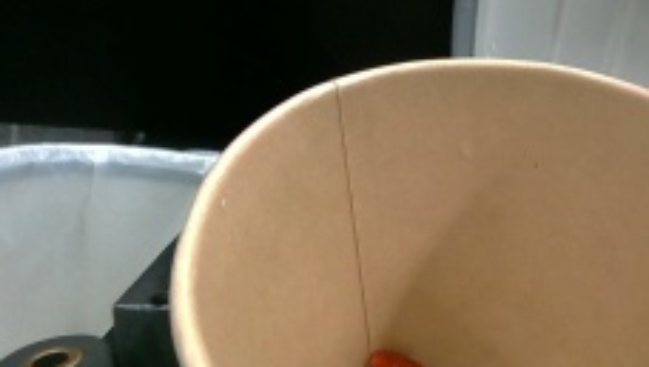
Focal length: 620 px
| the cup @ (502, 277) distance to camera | 130 millimetres |
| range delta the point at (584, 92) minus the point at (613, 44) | -69 millimetres |
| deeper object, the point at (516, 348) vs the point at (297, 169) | the point at (516, 348) |
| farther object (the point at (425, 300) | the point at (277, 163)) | the point at (425, 300) |
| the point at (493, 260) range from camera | 128 millimetres |
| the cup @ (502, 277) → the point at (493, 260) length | 5 millimetres |
